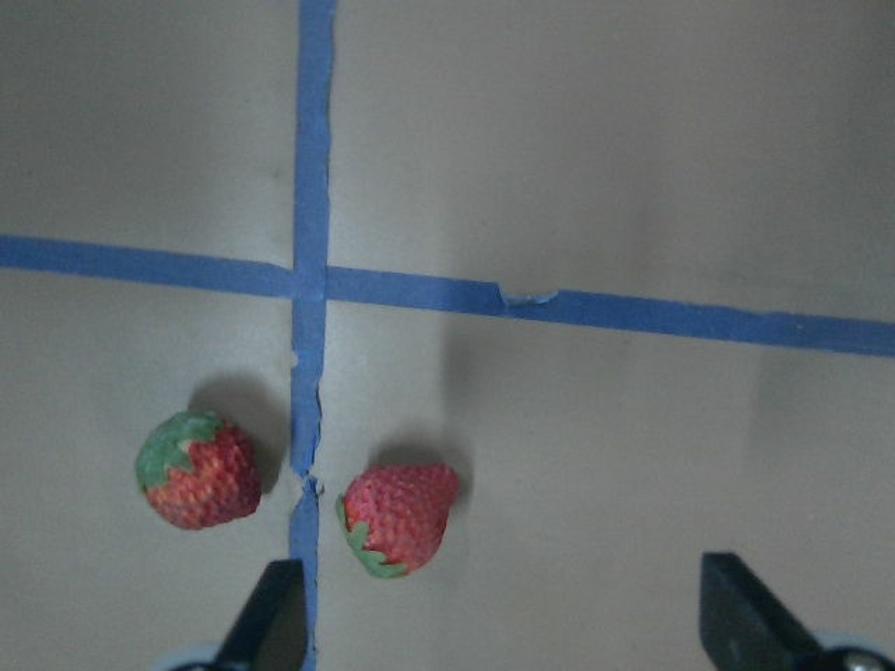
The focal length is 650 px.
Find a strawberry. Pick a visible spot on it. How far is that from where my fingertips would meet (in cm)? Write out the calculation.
Where the fingertips would meet: at (498, 571), depth: about 16.0 cm
Strawberry: at (197, 475), depth: about 17.4 cm
Ahead = object depth - fingertip depth = 17.4 - 16.0 = 1.4 cm
Right of the fingertips: about -8.0 cm
Down from the fingertips: about -2.1 cm
Straight-line distance = sqrt(ahead^2 + right^2 + down^2) = sqrt(1.4^2 + (-8.0)^2 + (-2.1)^2) = 8.4 cm
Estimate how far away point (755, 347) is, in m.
0.18
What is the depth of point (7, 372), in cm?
19.9
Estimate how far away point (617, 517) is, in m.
0.20
